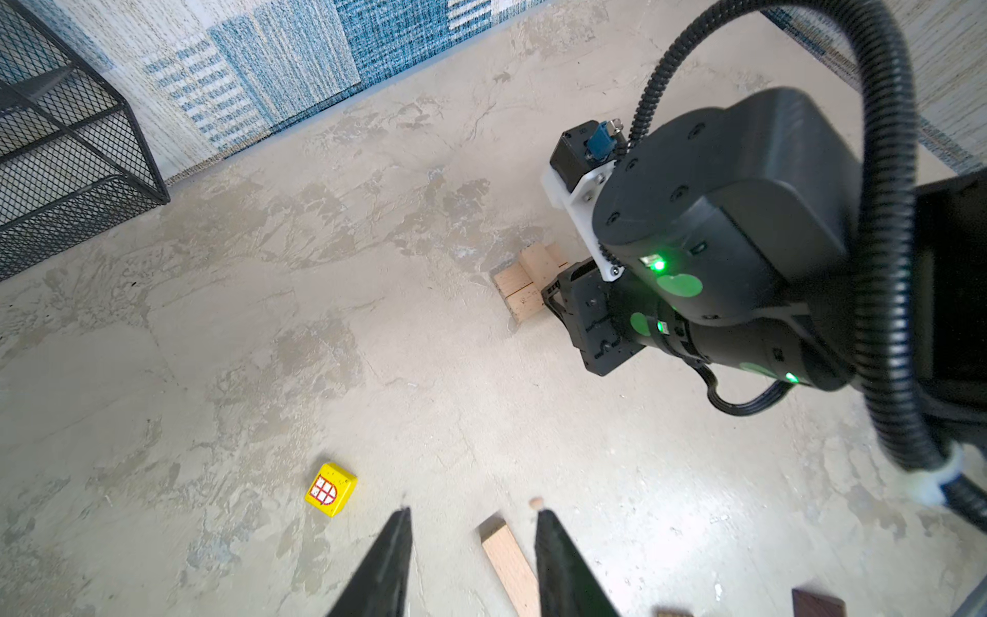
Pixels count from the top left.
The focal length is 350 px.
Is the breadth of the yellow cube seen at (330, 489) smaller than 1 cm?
Nope.
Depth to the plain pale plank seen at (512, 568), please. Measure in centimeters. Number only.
27.2
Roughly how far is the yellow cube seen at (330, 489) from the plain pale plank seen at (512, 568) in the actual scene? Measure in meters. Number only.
0.158
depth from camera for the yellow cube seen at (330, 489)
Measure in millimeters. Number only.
285
